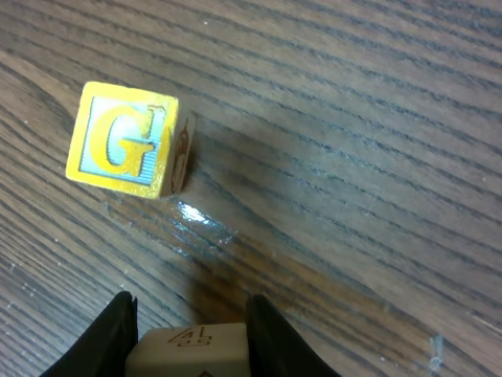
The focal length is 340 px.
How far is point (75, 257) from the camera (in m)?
0.131
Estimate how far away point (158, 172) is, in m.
0.096
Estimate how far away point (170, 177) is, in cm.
10.4
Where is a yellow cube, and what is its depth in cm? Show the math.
Pixel: (134, 127)
Edge pixels: (120, 191), (143, 90)
Size in pixels = √((143 - 120)² + (191 - 90)²) = 104 px
True size ≈ 2.9 cm
Depth = focal length × true size / size in pixels = 340 × 2.9 / 104 = 9.5 cm
